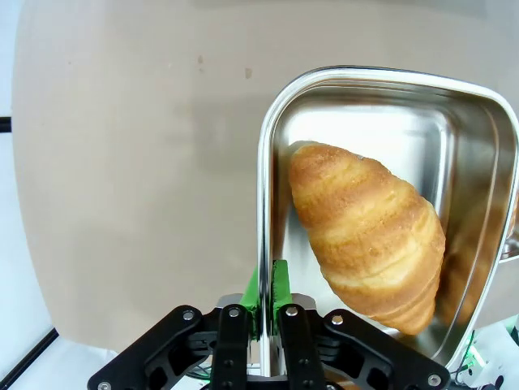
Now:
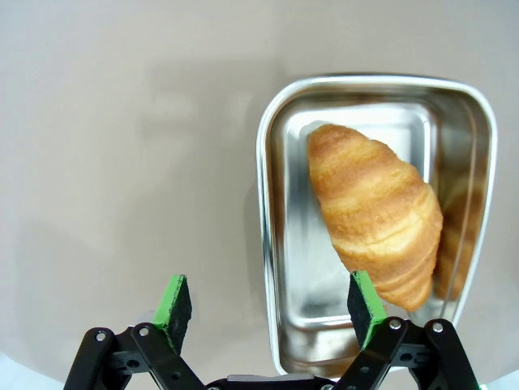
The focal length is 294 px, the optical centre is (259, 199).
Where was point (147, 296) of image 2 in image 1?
[205, 254]
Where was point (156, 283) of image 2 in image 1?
[212, 244]
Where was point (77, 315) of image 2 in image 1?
[150, 279]
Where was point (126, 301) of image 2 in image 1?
[190, 260]
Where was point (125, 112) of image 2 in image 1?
[194, 143]
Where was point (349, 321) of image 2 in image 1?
hidden
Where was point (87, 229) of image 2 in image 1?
[167, 213]
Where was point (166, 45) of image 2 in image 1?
[216, 106]
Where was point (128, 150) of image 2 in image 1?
[197, 164]
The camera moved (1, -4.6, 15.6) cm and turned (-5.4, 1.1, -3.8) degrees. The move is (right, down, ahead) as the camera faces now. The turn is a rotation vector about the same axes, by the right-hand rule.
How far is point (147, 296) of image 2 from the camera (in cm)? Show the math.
Same point in image 1: (205, 254)
Lens distortion: too large to triangulate
Depth by eye ≈ 21.5 cm
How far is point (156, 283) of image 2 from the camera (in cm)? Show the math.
Same point in image 1: (212, 244)
Lens distortion: too large to triangulate
Depth by eye ≈ 21.1 cm
